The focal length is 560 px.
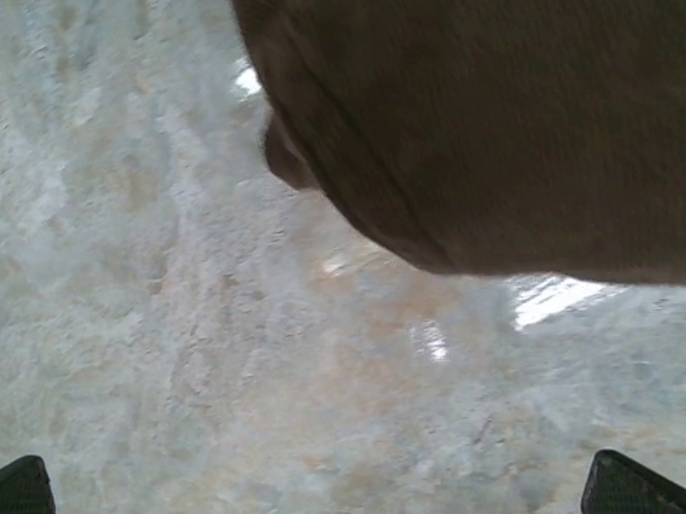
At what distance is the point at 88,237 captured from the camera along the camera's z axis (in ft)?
0.756

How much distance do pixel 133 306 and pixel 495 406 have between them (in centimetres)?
16.4

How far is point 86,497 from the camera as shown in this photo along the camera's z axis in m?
0.308

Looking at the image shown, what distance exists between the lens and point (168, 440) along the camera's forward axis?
27.7 cm

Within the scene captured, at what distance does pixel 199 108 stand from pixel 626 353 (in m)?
0.186

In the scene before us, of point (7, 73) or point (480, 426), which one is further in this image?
point (480, 426)

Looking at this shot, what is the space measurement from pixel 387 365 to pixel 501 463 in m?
0.073

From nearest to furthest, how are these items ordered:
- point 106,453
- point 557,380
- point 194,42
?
1. point 194,42
2. point 557,380
3. point 106,453

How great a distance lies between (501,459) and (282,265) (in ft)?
0.436

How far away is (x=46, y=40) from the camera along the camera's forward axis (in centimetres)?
19.7

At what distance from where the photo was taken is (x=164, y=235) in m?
0.225

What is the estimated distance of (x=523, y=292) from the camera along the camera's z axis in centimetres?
21.4

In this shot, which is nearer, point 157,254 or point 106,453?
point 157,254

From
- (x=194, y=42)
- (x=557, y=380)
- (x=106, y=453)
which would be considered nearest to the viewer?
(x=194, y=42)

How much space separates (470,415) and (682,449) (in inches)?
3.42

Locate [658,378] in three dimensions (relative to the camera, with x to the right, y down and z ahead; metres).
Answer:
(0.123, 0.048, 0.222)

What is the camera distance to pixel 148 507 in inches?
11.94

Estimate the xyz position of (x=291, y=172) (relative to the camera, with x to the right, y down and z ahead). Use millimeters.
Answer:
(-19, -30, 203)

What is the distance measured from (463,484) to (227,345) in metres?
0.129

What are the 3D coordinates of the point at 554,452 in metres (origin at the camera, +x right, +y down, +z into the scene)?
(0.093, 0.086, 0.245)

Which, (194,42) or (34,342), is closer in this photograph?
(194,42)

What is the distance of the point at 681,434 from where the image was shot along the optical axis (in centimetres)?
23.2

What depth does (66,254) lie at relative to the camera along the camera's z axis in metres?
0.236
